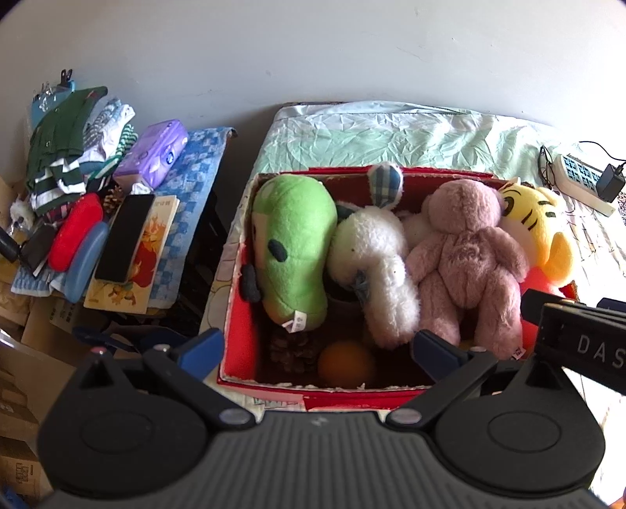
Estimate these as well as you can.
Q: What's the camera's distance to the point at column 489, row 485?
A: 1.4 inches
Q: Is the point at column 294, row 346 at less than 6 inches from the camera? Return a boolean.
A: false
Q: Ranking the point at column 502, row 354 and the point at column 263, row 191 by distance from the camera, which comes out farther?
A: the point at column 263, row 191
Q: How far back from the point at column 230, row 324 is the point at column 378, row 38 along the optical axis?
A: 9.4 inches
Q: does the camera sit more than 41 inches from the point at column 114, row 207
Return a boolean.
A: false
Q: If I drew a straight line from the point at column 294, row 346 to the point at column 230, row 324, how long would it be?
A: 3.6 inches
Q: How far would I have to move to get from the point at column 378, row 38 to the point at column 114, row 207 in a straight line?
A: 23.4 inches
